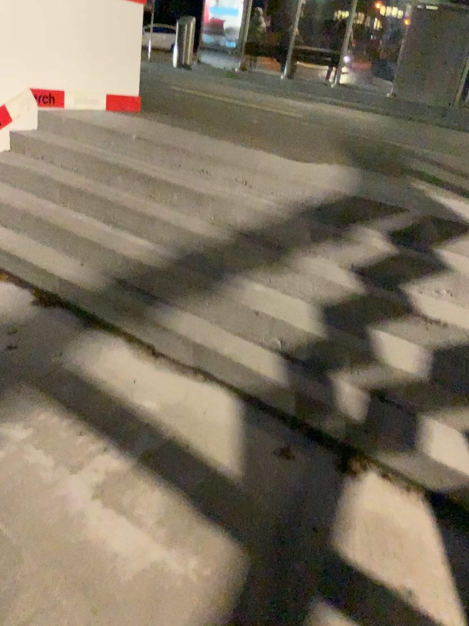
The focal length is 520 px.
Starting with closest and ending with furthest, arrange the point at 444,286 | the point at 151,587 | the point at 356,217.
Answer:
1. the point at 151,587
2. the point at 444,286
3. the point at 356,217

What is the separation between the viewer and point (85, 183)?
12.0 ft

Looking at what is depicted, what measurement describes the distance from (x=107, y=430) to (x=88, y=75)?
3741 mm

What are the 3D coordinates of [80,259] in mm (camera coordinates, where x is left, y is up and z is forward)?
(959, 294, 3244)

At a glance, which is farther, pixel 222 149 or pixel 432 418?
pixel 222 149

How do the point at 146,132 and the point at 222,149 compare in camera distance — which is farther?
the point at 146,132

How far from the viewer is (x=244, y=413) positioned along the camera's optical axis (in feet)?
7.77

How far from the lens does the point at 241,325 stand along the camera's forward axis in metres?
2.66

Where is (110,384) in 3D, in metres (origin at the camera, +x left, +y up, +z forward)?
(0.58, -0.36, 2.42)

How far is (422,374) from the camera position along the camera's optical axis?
2.32 meters

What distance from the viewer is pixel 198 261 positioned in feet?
9.98

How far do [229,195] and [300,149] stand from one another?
1.64m

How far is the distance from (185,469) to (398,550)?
0.81m

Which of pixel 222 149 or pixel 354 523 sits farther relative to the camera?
pixel 222 149

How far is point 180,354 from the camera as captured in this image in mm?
2623

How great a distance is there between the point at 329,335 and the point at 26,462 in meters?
1.44

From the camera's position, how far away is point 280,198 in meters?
3.25

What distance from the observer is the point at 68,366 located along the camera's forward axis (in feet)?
8.07

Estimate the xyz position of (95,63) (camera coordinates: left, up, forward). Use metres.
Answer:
(1.27, 2.22, 4.75)

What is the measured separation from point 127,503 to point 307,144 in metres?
3.94

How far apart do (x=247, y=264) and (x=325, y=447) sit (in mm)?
1161

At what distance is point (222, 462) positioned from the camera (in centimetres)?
208

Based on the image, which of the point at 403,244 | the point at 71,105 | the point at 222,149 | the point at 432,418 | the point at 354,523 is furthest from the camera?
the point at 71,105
